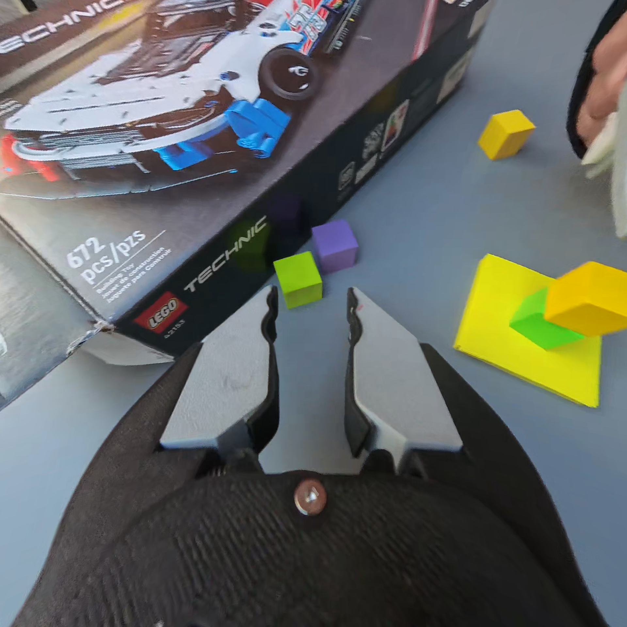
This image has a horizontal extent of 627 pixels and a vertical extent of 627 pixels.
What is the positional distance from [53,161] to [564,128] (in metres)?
0.413

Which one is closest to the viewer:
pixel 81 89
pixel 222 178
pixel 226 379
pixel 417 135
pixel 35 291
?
pixel 226 379

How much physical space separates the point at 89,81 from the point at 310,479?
0.266 m

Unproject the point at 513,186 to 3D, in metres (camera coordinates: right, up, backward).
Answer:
(0.174, 0.110, -0.228)

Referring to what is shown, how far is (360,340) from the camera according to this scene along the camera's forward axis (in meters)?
0.095

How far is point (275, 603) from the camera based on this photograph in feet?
0.126

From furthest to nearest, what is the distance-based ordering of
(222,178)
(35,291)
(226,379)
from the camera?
1. (222,178)
2. (35,291)
3. (226,379)

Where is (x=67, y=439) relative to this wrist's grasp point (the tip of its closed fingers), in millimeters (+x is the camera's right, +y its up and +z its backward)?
(-146, -90, -4)

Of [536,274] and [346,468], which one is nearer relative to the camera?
[346,468]

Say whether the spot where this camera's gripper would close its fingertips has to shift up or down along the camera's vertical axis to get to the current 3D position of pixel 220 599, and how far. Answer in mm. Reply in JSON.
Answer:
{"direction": "down", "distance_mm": 57}

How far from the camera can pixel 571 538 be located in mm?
135

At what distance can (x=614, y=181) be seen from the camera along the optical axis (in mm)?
101

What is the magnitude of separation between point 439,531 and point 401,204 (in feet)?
0.742

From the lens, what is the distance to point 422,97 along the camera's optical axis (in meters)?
0.219

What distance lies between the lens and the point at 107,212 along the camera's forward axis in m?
0.131

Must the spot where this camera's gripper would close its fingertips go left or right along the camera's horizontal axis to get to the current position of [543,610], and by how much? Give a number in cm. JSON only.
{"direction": "right", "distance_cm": 3.3}

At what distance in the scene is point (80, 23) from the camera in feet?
0.650

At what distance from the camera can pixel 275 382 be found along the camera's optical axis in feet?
0.261

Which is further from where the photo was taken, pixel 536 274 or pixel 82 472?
pixel 536 274

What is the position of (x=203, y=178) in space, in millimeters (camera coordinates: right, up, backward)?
(-59, 72, -140)

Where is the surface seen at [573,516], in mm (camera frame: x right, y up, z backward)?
(137, -107, -139)

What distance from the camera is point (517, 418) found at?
157 millimetres

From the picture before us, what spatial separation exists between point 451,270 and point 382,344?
0.453 feet

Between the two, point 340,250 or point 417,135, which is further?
point 417,135

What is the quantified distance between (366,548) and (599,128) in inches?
9.73

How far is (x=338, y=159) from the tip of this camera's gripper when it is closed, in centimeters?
9.1

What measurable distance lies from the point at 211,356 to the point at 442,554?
75 mm
